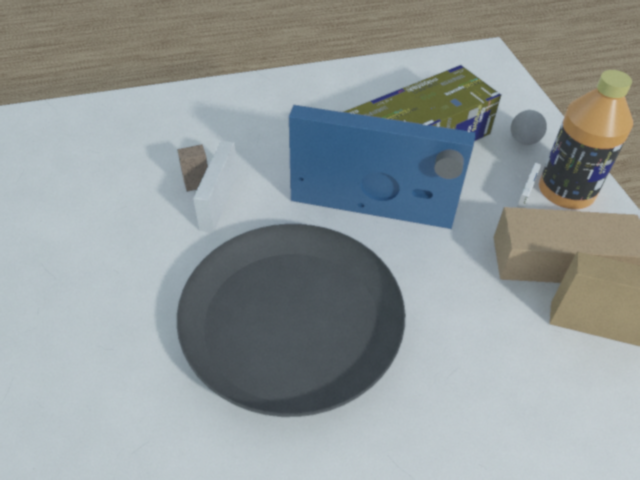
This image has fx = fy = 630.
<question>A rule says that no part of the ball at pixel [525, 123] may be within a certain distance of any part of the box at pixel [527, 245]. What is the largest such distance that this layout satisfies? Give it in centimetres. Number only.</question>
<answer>14.9</answer>
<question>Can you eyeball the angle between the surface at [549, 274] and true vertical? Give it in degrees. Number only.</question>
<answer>0</answer>
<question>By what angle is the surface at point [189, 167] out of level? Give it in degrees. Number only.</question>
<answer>90</answer>
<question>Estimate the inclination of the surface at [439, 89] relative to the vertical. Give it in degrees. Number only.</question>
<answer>90</answer>
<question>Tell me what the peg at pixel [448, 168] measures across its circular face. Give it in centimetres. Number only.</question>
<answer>2.8</answer>
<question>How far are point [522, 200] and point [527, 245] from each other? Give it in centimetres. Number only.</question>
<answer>9.0</answer>
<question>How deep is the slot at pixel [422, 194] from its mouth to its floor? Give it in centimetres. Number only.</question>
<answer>0.7</answer>
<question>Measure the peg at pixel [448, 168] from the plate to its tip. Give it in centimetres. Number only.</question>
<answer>1.3</answer>
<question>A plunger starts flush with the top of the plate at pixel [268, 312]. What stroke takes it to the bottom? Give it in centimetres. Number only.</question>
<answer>2.4</answer>
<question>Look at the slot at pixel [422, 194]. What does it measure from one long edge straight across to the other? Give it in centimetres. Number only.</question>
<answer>1.3</answer>
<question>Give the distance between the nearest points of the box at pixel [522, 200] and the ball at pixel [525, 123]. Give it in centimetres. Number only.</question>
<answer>6.1</answer>
